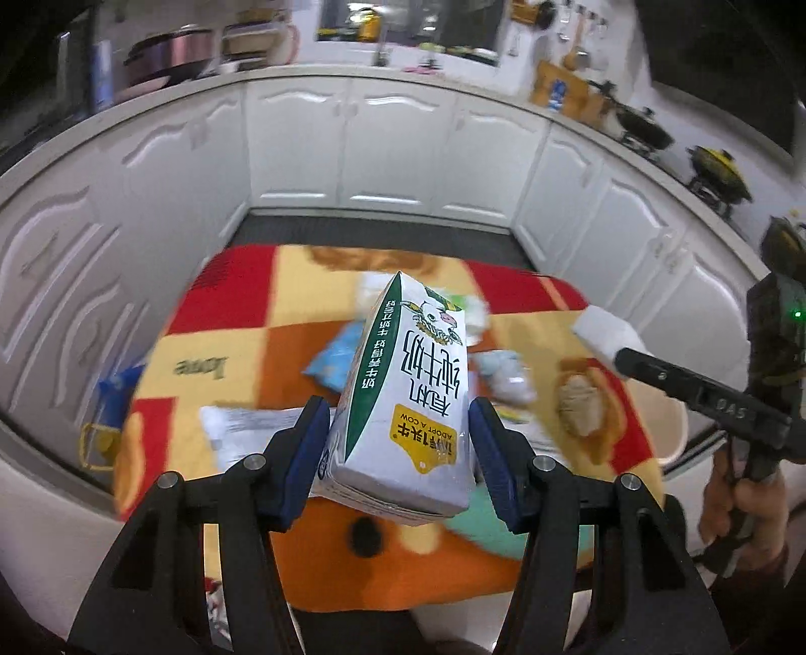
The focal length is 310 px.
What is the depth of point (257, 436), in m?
0.197
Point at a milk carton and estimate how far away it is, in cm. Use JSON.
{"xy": [396, 458], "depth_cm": 9.3}
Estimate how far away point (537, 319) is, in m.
0.381
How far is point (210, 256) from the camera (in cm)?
98.2
